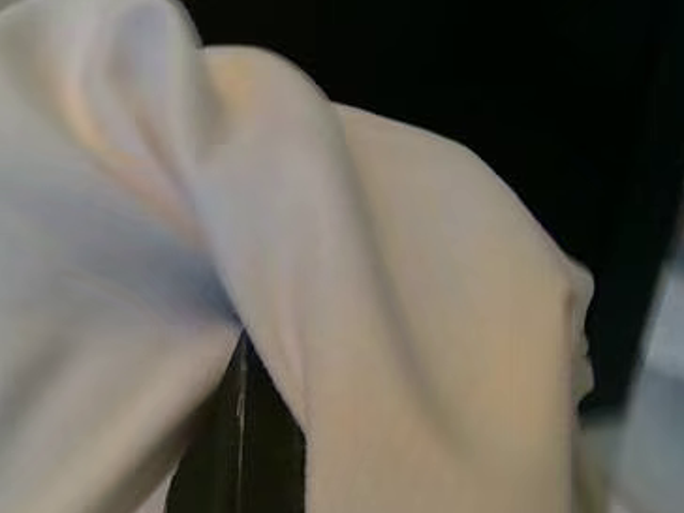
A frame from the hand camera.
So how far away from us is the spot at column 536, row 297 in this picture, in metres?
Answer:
0.095 meters, roughly.
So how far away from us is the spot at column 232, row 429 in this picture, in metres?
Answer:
0.076 meters, roughly.
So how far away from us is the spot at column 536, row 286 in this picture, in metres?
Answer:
0.097 meters, roughly.
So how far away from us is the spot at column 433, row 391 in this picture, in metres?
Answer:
0.077 meters, roughly.
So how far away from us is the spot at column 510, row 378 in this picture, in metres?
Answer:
0.082 meters, roughly.
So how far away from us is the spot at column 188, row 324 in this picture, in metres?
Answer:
0.101 meters, roughly.
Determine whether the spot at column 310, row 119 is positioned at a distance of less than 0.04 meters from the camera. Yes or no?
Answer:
no
